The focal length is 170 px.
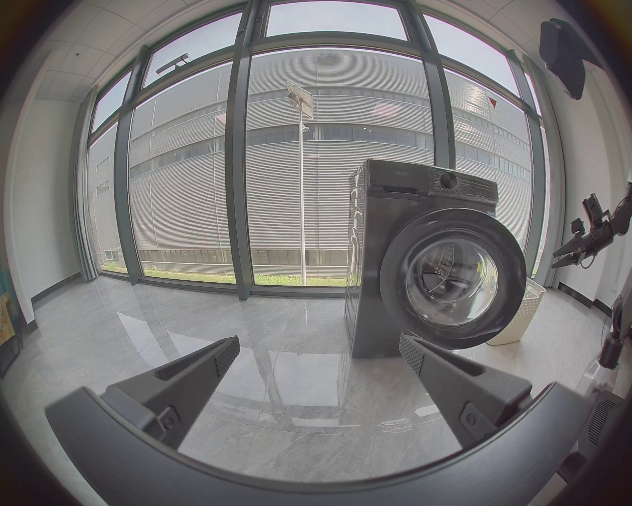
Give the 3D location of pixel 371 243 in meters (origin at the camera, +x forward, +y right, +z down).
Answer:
(0.551, 0.189, -0.030)

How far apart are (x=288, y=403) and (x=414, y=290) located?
629 millimetres

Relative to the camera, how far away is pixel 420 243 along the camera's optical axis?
0.523m

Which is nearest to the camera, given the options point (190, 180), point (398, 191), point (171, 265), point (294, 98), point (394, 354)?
point (398, 191)

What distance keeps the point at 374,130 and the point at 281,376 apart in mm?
1533

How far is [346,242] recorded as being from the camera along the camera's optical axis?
122.4 centimetres

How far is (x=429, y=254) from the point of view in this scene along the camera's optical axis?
0.539 meters

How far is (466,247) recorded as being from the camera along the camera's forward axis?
21.18 inches

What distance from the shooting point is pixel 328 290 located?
1.301m

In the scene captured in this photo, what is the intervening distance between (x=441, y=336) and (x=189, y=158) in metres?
1.895

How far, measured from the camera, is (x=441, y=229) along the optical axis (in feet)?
1.699

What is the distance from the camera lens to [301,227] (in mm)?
1210

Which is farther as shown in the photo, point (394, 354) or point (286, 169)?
point (286, 169)

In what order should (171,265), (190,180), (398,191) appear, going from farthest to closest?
(171,265) → (190,180) → (398,191)

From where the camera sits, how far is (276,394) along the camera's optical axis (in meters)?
0.548

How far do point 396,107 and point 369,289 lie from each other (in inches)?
50.61

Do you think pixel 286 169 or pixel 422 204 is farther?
pixel 286 169

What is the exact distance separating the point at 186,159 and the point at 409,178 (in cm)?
155.8

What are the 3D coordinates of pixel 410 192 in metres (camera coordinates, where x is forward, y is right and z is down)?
(0.488, 0.310, -0.194)

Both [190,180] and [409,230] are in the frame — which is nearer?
[409,230]

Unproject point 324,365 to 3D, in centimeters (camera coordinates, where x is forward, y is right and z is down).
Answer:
(69.3, 4.6, 51.6)

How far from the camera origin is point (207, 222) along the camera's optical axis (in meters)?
1.222

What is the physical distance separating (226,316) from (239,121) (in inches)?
52.43
